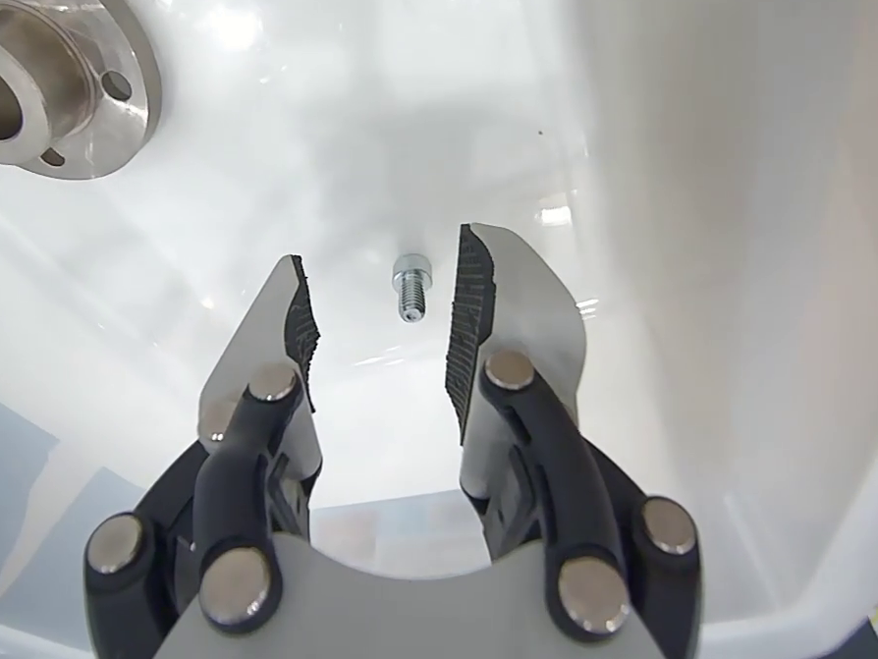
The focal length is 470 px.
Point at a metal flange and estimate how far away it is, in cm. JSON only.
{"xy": [30, 57], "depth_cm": 9.0}
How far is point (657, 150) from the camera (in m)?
0.109
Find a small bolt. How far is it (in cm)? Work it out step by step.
Pixel: (408, 289)
Endpoints: (411, 253), (411, 322)
Size in pixels = 322 − 253 = 69 px
Actual size ≈ 2.1 cm
Distance from the camera = focal length × actual size ÷ size in pixels = 470 × 2.1 ÷ 69 = 14.3 cm
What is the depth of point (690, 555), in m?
0.064
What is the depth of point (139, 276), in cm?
15.7
